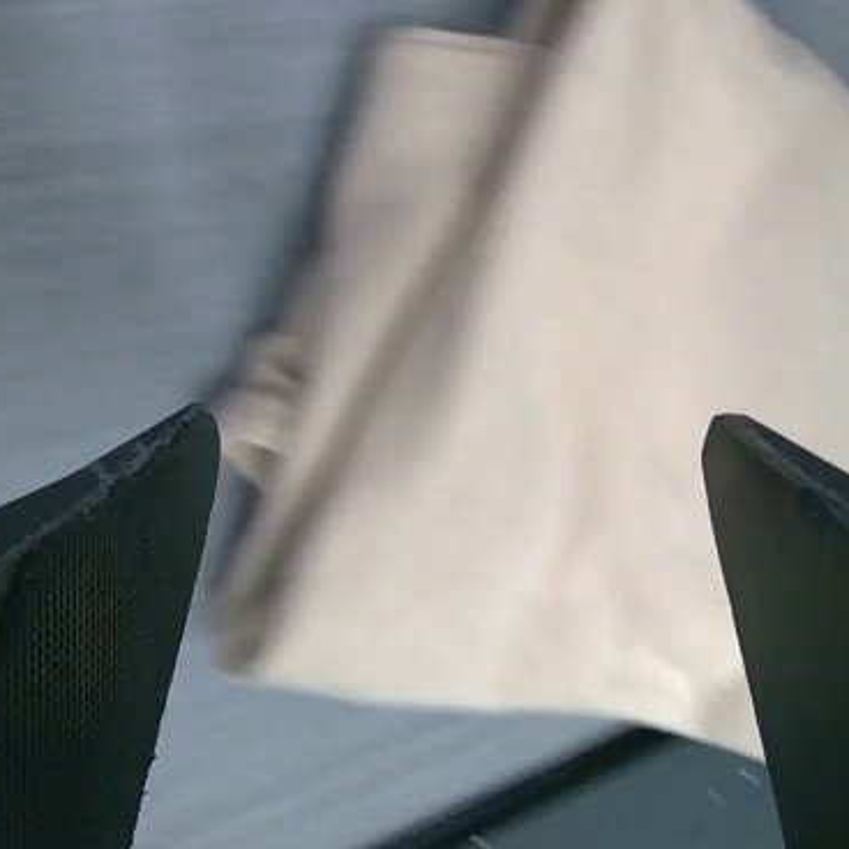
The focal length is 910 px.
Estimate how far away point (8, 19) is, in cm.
20.4
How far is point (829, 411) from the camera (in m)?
0.322
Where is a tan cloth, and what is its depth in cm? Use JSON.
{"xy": [621, 222], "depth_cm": 25.4}
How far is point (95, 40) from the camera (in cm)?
21.3
